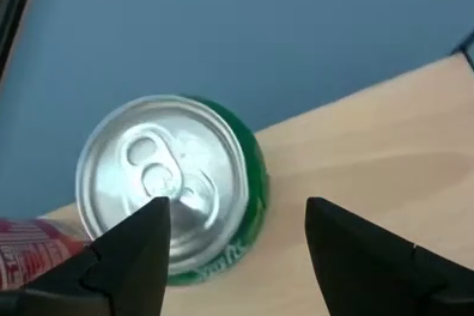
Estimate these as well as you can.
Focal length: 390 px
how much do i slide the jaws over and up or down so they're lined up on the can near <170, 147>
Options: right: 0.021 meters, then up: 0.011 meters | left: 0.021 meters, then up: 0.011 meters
left: 0.021 meters, then up: 0.011 meters
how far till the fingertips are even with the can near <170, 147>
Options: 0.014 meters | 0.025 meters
0.025 meters
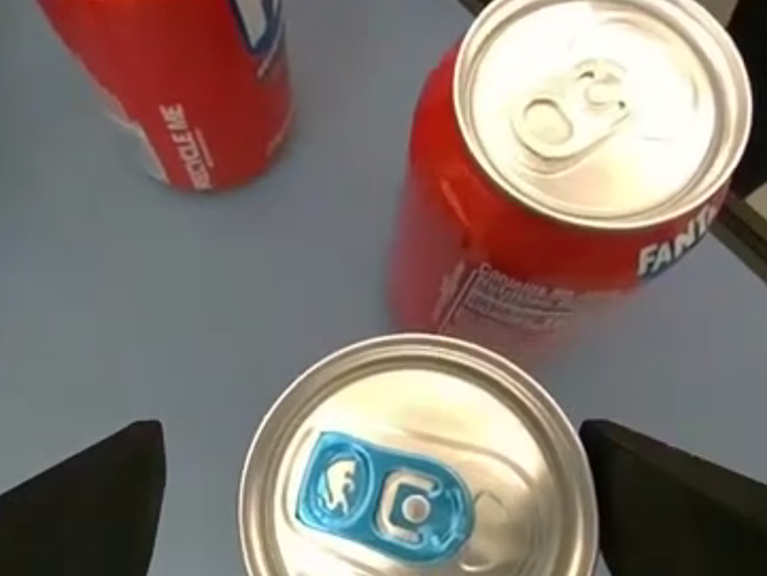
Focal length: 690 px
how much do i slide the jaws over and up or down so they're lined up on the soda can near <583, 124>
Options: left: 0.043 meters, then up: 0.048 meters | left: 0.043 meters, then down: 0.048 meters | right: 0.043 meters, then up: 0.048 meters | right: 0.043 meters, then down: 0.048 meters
right: 0.043 meters, then up: 0.048 meters
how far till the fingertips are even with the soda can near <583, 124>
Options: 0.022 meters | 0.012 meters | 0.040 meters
0.040 meters
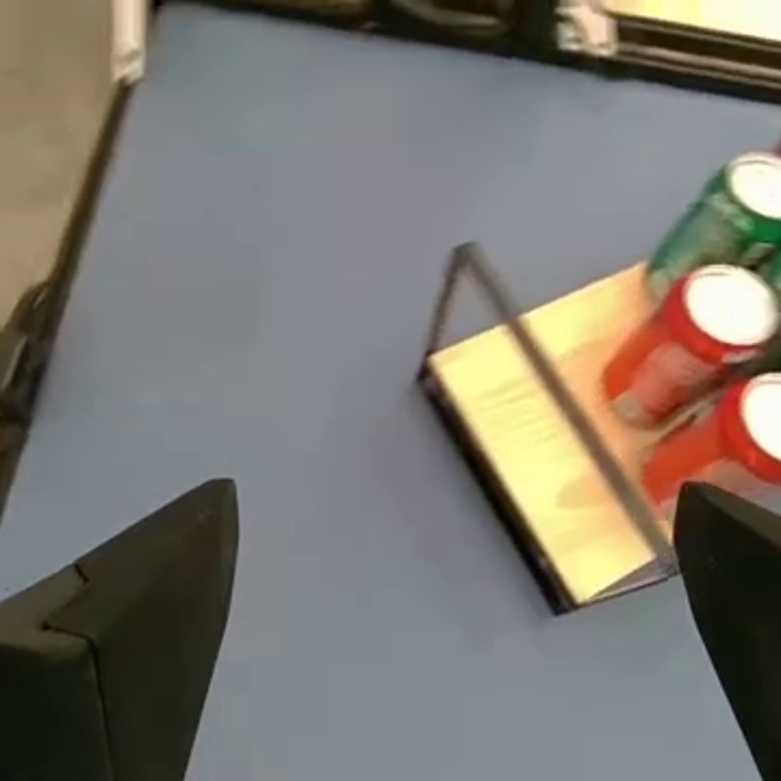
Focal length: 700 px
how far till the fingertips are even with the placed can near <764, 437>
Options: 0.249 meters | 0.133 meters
0.249 meters
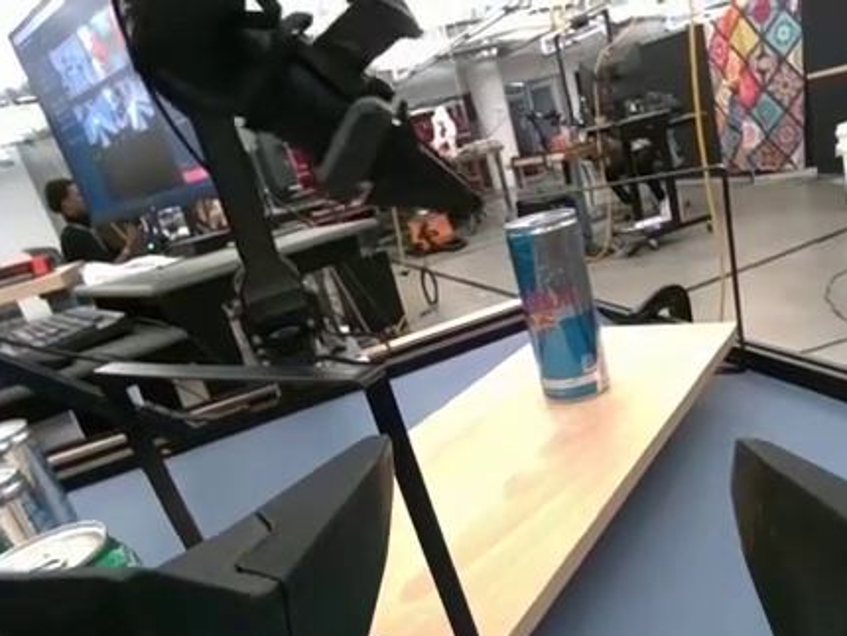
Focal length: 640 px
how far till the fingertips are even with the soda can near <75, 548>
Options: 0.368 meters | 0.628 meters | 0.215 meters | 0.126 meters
0.126 meters
